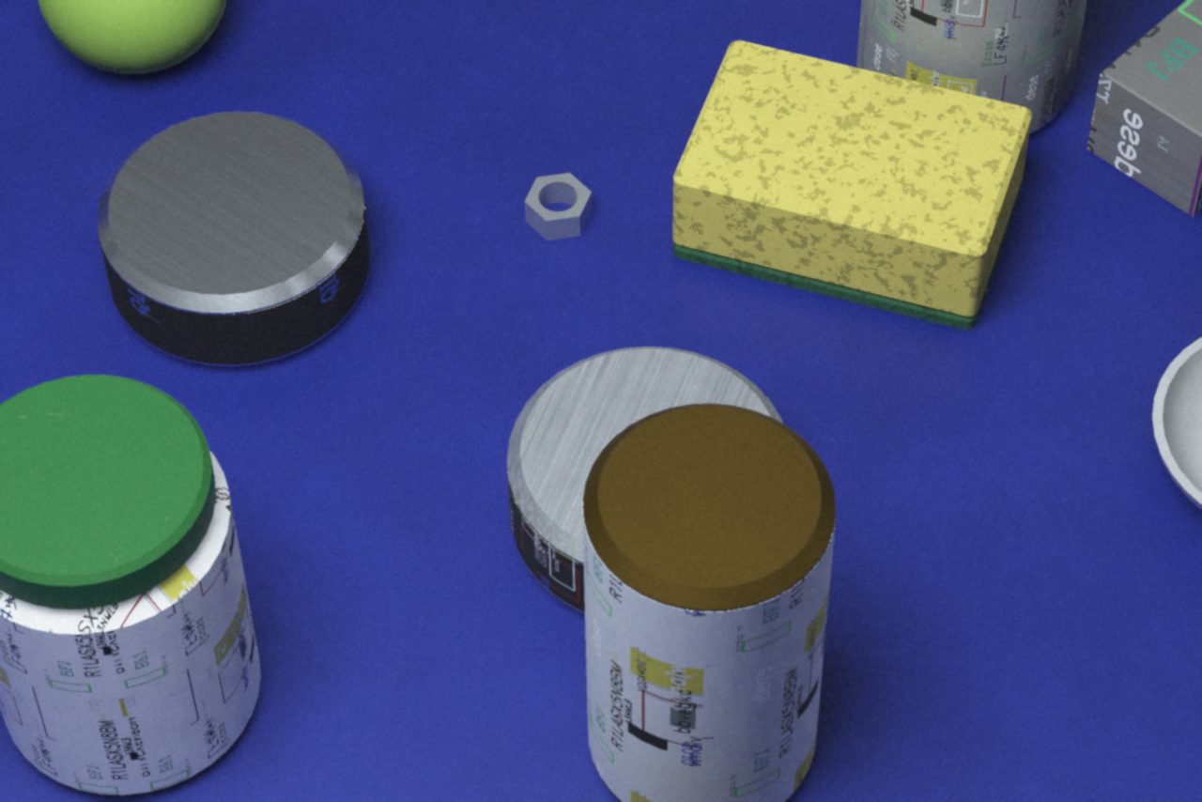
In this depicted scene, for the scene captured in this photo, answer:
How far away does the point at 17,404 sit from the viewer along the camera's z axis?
82.8 centimetres

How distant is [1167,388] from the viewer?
3.082ft

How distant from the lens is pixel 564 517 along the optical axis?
2.935 ft

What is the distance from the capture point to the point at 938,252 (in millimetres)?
954

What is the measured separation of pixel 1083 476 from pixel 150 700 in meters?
0.299

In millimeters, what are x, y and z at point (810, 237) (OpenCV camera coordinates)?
(67, -52, 969)

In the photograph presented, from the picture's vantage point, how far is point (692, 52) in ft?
3.467

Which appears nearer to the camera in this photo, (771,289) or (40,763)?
(40,763)

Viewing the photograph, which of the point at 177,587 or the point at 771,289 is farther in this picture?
the point at 771,289

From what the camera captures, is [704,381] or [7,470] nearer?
[7,470]

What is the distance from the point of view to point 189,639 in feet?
2.718

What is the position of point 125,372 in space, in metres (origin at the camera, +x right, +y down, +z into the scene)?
(-0.152, -0.009, 0.974)

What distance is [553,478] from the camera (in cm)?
90.3

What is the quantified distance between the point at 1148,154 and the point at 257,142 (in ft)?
0.956

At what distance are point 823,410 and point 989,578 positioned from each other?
0.079 m

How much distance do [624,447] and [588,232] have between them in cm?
21.7

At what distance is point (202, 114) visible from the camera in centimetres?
104.1
